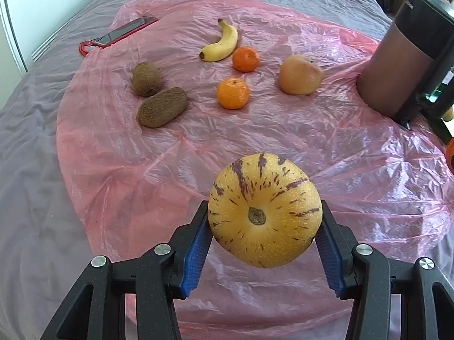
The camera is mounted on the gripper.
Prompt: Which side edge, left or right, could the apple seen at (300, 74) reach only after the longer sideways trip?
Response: Left.

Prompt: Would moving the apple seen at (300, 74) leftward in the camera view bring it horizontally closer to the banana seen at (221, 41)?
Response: Yes.

